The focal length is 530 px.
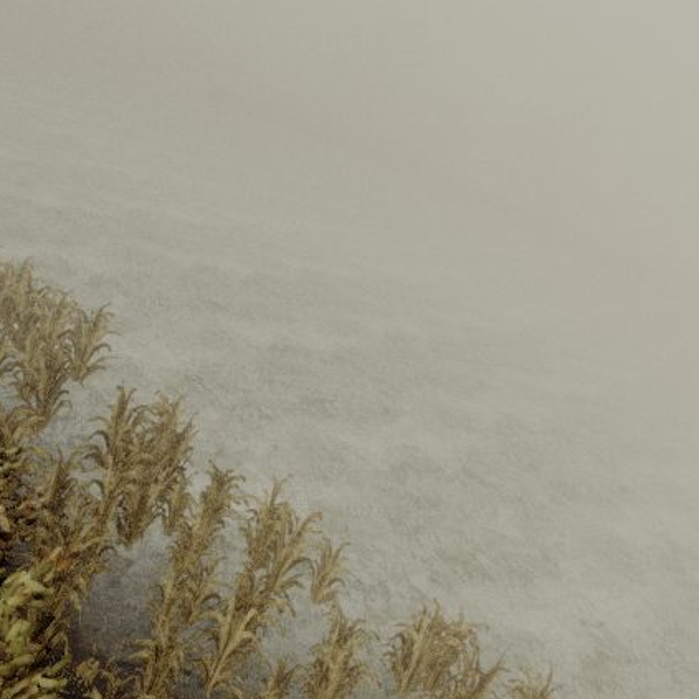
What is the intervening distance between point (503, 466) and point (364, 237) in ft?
66.4

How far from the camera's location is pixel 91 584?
8008mm

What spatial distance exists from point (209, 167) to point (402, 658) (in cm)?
3136

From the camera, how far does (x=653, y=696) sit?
975 cm

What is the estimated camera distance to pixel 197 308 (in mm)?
16022

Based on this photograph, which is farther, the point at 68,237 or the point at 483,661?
the point at 68,237

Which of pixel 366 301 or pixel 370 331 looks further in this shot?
pixel 366 301

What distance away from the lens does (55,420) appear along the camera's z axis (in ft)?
34.1

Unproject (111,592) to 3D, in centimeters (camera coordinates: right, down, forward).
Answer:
(-327, 329, 801)

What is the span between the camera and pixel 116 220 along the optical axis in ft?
65.0

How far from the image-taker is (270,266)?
2108cm

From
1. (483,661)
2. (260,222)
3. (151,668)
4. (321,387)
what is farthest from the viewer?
(260,222)

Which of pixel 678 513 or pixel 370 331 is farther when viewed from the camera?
pixel 370 331

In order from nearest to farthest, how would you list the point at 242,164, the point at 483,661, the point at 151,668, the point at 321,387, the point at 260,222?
the point at 151,668 → the point at 483,661 → the point at 321,387 → the point at 260,222 → the point at 242,164

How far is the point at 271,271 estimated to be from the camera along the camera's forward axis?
20661mm

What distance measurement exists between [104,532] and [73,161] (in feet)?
73.2

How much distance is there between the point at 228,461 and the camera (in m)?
11.1

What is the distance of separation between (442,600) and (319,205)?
29224 mm
